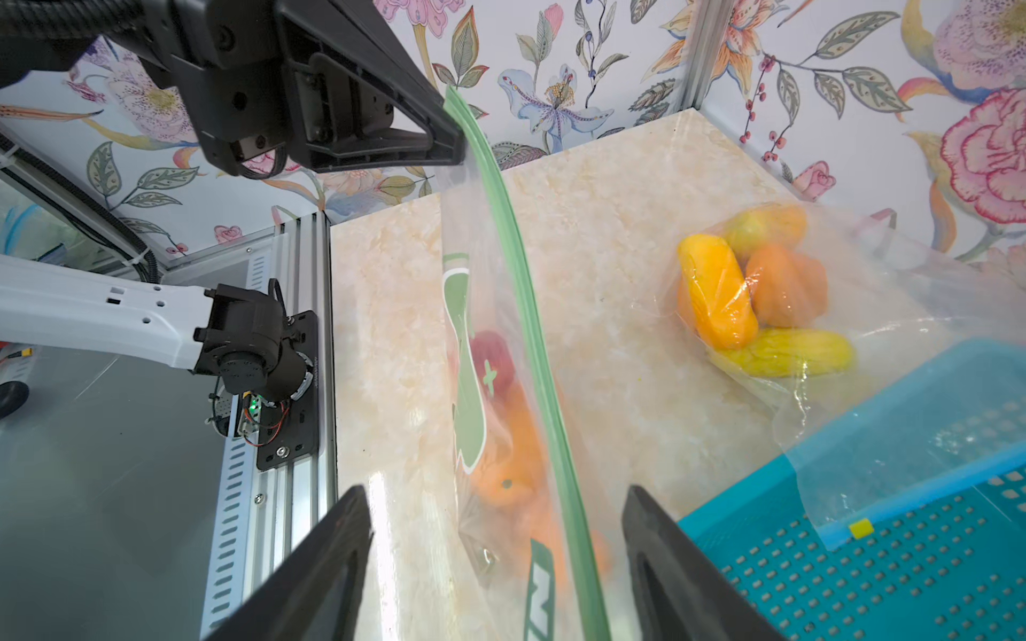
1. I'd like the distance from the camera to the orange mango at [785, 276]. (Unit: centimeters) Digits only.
31.7
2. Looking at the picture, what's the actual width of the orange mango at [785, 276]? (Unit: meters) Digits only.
0.074
